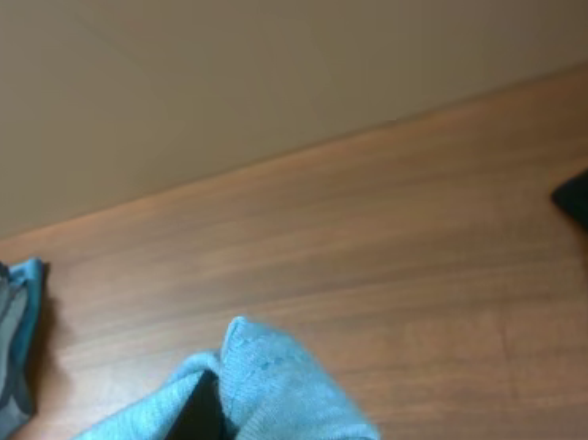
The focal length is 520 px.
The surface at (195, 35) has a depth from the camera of 564 mm.
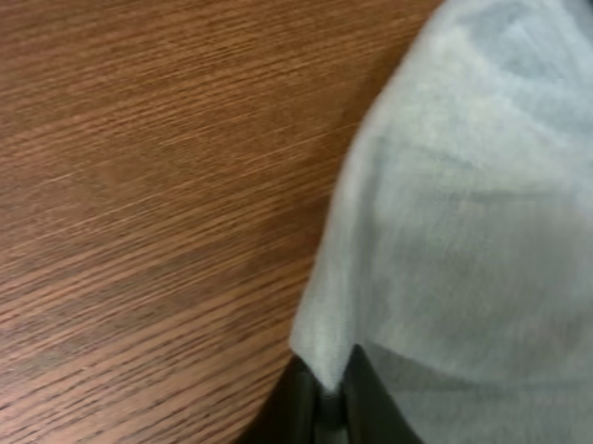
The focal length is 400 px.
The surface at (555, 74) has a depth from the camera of 126 mm.
